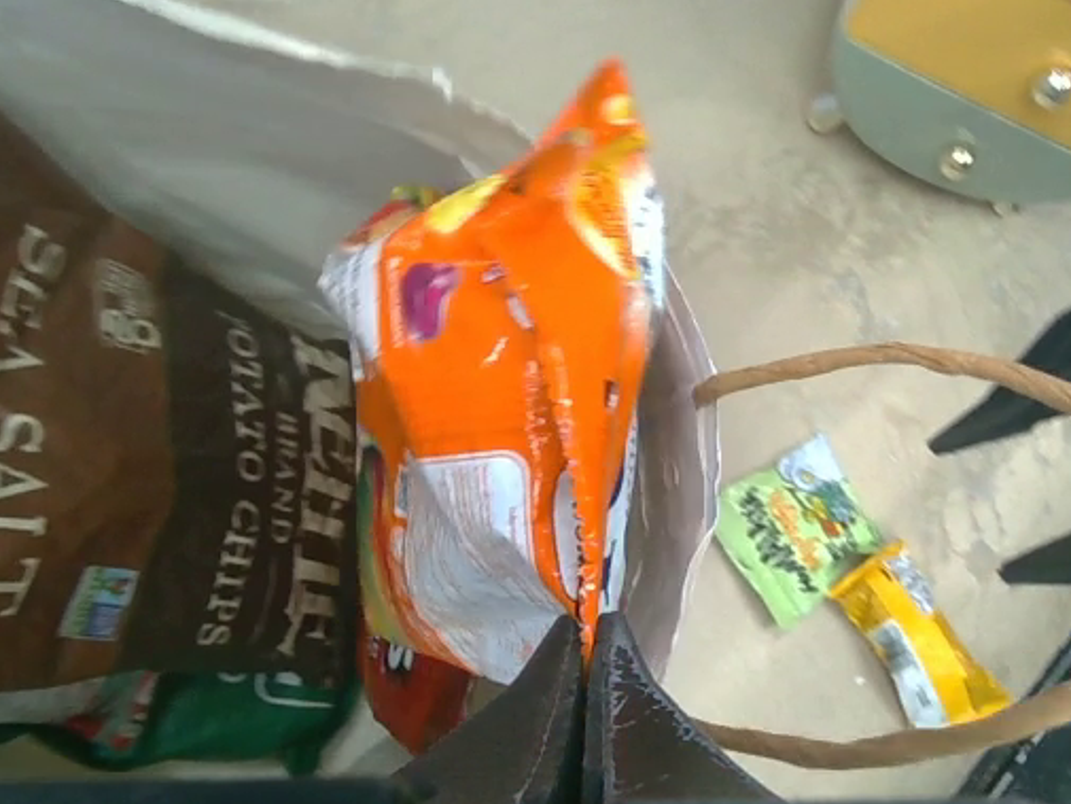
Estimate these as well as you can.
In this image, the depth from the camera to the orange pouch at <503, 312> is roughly 0.13 m.
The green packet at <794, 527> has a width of 0.09 m.
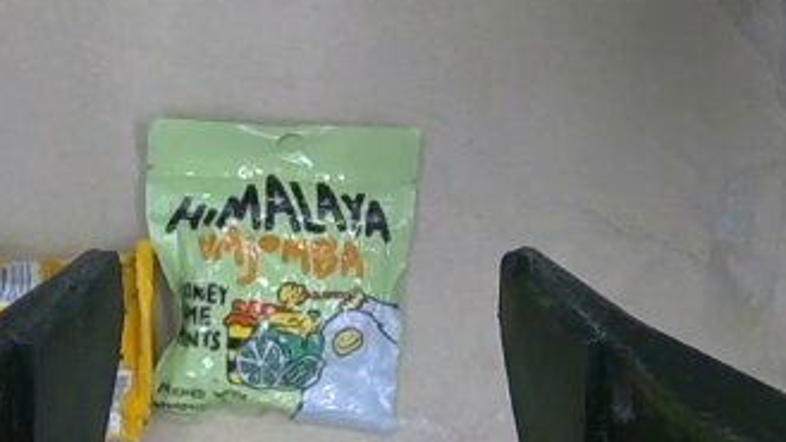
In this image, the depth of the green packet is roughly 0.31 m.
